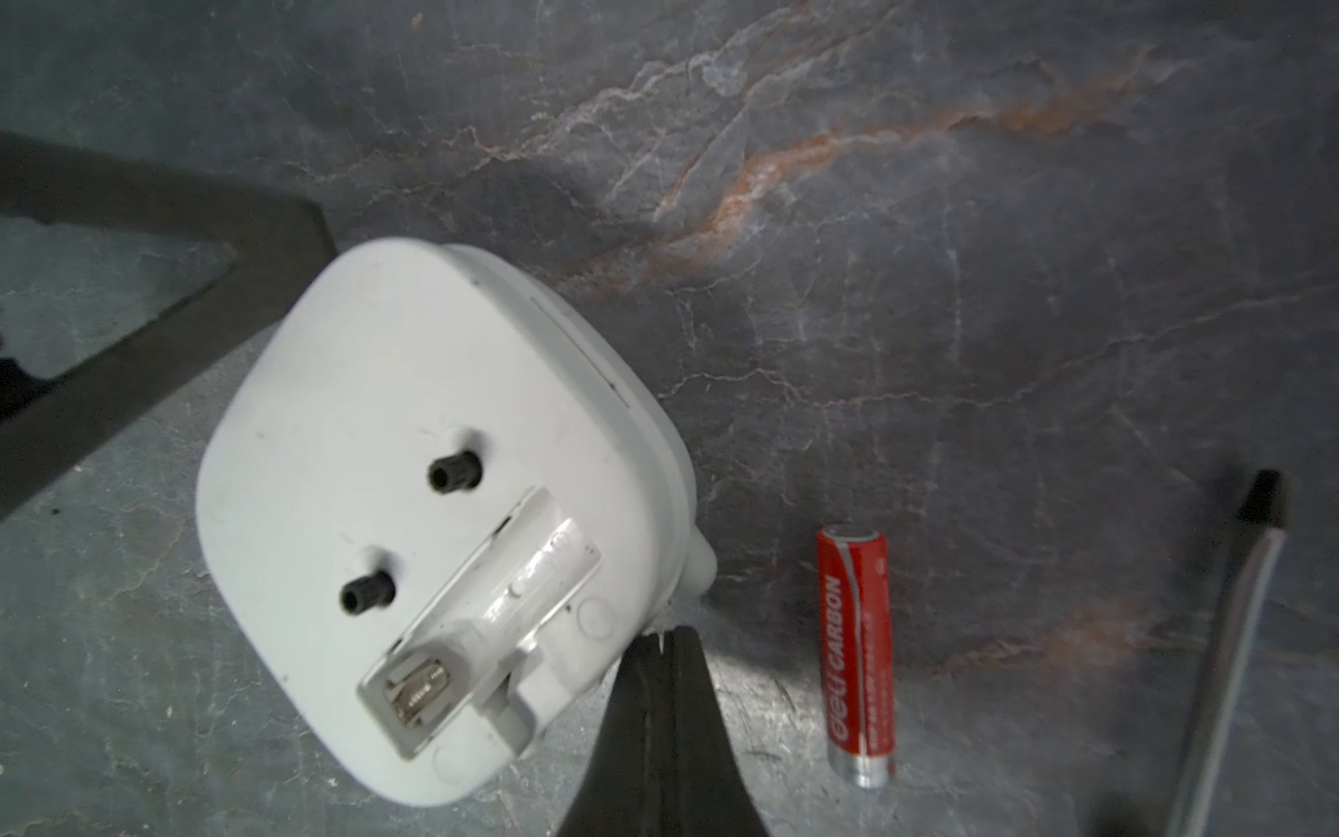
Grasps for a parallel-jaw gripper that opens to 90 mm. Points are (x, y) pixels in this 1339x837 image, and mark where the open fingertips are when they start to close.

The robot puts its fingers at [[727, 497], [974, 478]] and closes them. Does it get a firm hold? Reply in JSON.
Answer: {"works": false, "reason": "slips"}

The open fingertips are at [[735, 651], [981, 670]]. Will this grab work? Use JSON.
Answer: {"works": true}

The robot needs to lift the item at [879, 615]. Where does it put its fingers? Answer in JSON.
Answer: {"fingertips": [[768, 633], [939, 644]]}

